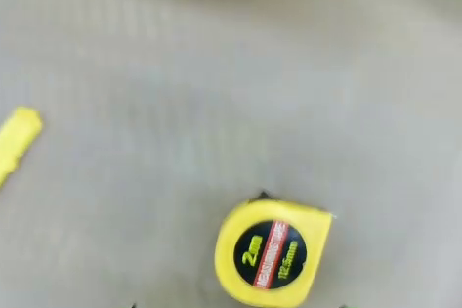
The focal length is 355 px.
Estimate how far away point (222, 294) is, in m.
0.212
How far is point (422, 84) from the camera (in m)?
0.195
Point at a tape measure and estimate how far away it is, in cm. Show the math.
Pixel: (271, 254)
Edges: (252, 305), (282, 202)
Size in the image = sqrt((282 - 252)**2 + (305 - 202)**2) = 107 px
Actual size ~ 5.9 cm
Distance = focal length * actual size / size in the image = 355 * 5.9 / 107 = 19.6 cm
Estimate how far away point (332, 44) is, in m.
0.189
